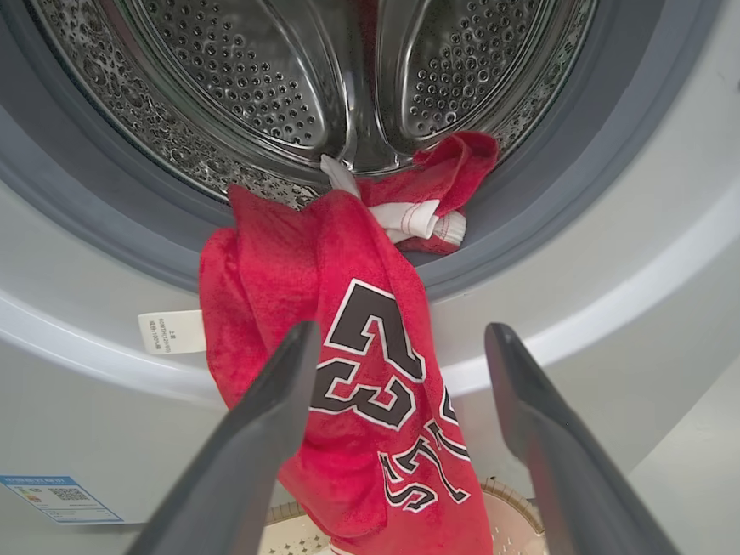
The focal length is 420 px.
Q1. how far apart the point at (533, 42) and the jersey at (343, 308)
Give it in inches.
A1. 16.0

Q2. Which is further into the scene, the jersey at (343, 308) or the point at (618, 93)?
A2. jersey at (343, 308)

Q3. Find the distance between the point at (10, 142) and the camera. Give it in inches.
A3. 7.3

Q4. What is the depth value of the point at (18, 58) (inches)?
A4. 8.0

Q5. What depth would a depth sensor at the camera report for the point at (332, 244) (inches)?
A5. 9.0

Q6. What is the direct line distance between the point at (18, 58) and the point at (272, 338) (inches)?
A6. 7.0

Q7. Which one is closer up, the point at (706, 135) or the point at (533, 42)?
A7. point at (706, 135)

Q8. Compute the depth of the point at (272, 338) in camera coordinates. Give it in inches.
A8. 9.4

